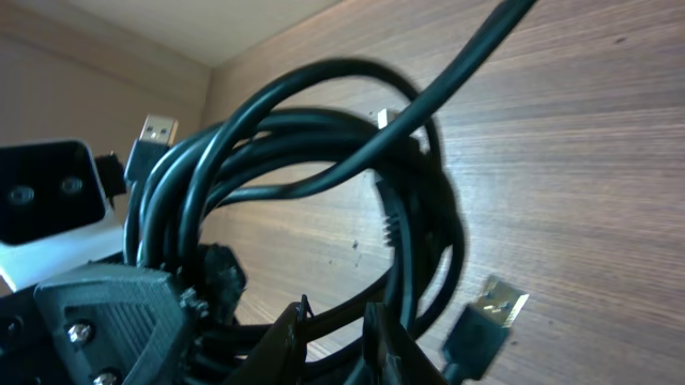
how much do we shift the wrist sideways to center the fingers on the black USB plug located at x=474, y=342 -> Right: 0.043 m.
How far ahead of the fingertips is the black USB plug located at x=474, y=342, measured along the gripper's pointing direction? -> 0.008 m.
